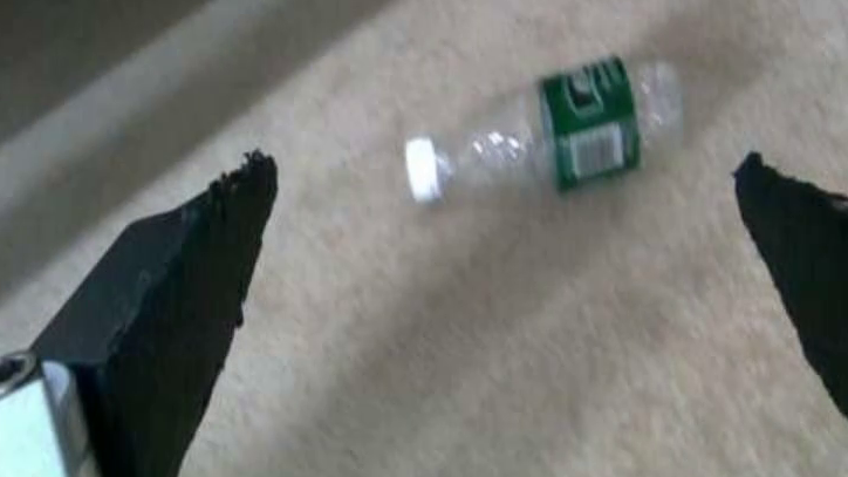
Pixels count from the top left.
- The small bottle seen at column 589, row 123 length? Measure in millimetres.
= 181
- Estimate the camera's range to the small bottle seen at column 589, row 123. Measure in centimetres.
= 35.7
